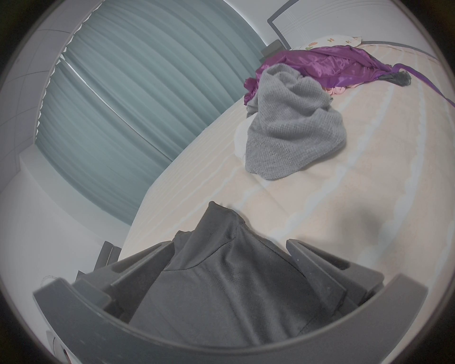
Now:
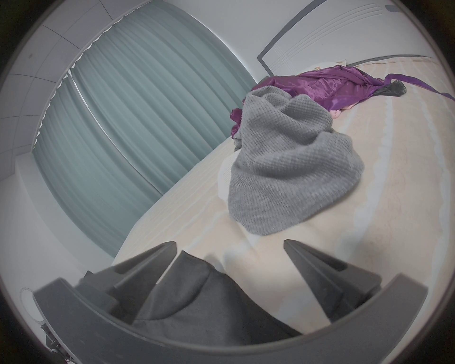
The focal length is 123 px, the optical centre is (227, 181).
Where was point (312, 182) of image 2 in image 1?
[307, 143]
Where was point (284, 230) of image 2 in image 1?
[287, 176]
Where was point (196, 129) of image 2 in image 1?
[202, 93]
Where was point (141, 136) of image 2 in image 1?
[146, 104]
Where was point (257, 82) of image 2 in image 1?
[266, 45]
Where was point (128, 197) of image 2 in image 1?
[138, 165]
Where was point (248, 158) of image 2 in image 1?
[263, 124]
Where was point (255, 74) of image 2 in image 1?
[265, 36]
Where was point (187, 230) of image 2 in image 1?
[208, 184]
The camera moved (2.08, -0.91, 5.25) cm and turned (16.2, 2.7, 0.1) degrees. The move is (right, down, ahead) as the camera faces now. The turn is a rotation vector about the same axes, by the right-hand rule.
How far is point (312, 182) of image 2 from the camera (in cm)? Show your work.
Match in image 1: (307, 143)
Lens distortion: too large to triangulate
Depth ≈ 8.8 cm
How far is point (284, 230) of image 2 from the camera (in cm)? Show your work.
Match in image 1: (287, 176)
Lens distortion: too large to triangulate
Depth ≈ 10.8 cm
